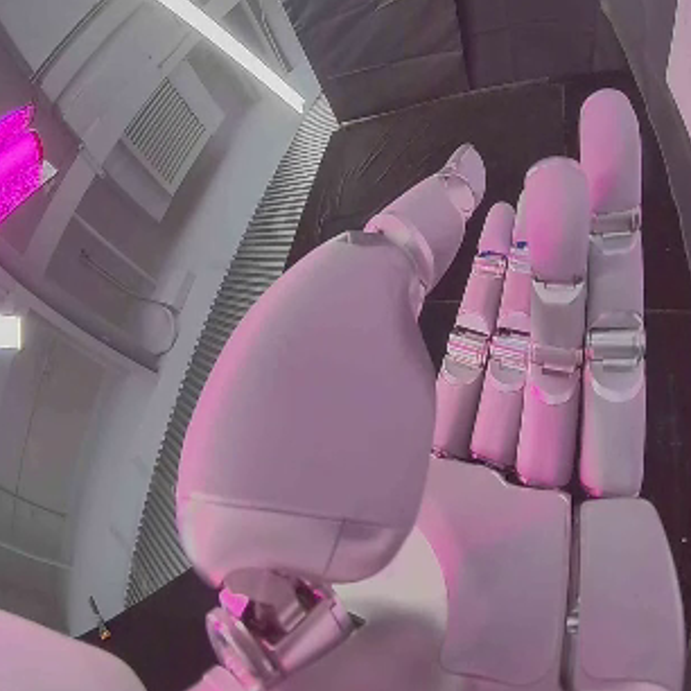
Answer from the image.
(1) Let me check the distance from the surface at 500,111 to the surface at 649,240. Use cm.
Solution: roughly 68.9 centimeters
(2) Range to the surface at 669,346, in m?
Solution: roughly 0.481 meters
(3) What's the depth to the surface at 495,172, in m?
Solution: roughly 0.865 meters
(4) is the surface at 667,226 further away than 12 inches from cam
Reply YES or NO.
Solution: YES
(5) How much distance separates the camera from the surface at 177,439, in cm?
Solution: roughly 137.9 centimeters
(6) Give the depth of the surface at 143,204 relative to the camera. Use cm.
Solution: roughly 167.1 centimeters
